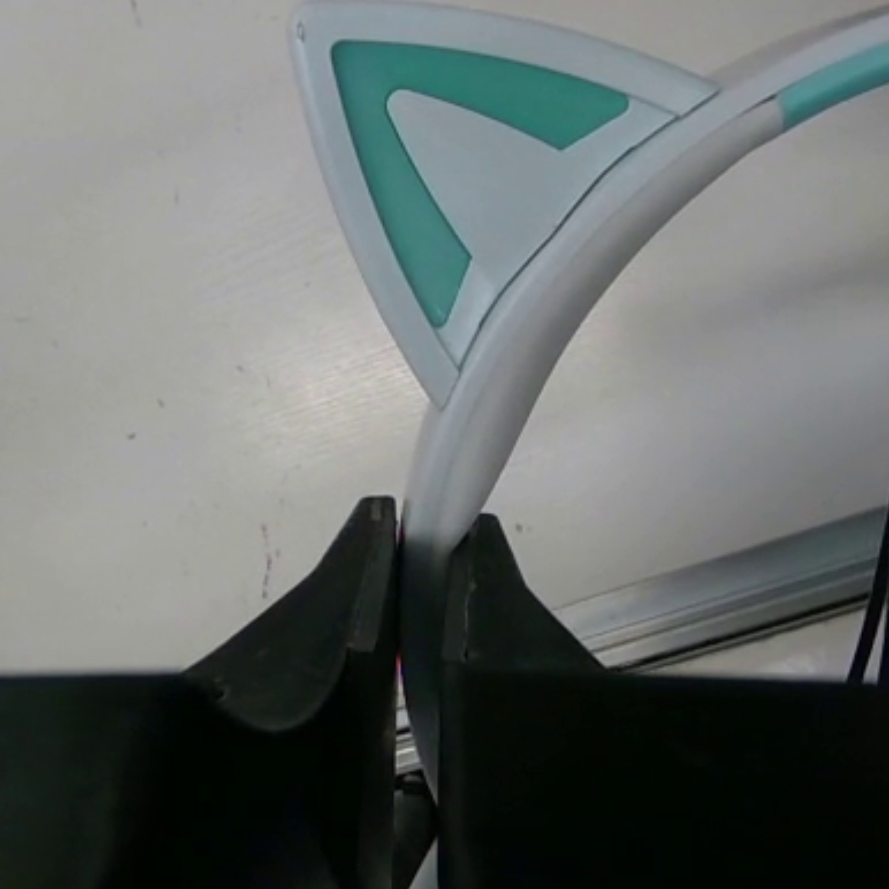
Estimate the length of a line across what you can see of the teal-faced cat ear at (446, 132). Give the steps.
Real size ~ 3.9 cm
Opposite edges: (302, 7), (555, 228)
Apparent size = sqrt((555 - 302)**2 + (228 - 7)**2) = 336 px
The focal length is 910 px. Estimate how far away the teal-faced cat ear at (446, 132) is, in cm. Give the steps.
Distance = focal length * real size / apparent size = 910 * 3.9 / 336 = 10.6 cm
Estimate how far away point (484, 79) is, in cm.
10.8
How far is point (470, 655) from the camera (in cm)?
8.3
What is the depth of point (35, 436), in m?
0.512
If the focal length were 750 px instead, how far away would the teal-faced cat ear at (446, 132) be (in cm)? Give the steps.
Distance = focal length * real size / apparent size = 750 * 3.9 / 336 = 8.7 cm
